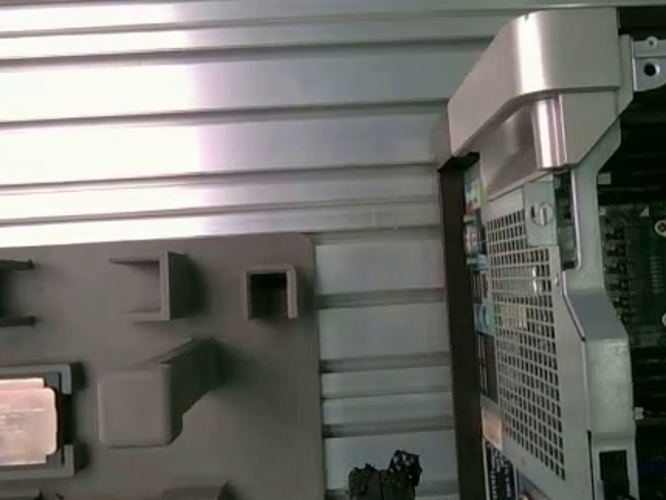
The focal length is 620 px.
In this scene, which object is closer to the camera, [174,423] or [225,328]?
[174,423]

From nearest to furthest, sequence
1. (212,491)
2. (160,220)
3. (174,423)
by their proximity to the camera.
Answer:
1. (174,423)
2. (212,491)
3. (160,220)

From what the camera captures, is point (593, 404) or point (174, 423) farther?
point (174, 423)

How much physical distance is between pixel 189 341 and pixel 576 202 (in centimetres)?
23.0

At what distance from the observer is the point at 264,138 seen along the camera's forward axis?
386mm

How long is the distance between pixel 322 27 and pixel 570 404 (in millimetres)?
275

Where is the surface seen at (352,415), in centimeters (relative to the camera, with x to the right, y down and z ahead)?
(1.2, 10.2, 37.8)

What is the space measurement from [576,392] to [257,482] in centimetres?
21.9

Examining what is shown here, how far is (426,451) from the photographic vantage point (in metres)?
0.377

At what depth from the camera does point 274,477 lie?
1.212 feet

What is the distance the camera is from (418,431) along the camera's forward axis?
0.378m

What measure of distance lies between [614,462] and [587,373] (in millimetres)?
32

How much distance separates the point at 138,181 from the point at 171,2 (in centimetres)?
11.6

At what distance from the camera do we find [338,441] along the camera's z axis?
0.377m

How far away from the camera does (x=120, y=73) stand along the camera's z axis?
0.387 m

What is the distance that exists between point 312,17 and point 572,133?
0.734 ft

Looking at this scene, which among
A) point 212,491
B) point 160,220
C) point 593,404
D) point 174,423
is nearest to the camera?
point 593,404

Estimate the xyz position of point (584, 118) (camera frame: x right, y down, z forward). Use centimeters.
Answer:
(9.1, -4.8, 22.0)

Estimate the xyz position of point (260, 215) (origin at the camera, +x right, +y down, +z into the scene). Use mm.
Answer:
(-45, -21, 384)

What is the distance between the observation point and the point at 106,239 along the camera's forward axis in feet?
1.252

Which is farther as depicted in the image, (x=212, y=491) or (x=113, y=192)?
(x=113, y=192)

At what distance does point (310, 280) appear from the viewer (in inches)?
14.85

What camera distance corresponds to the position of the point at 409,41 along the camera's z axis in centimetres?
39.1
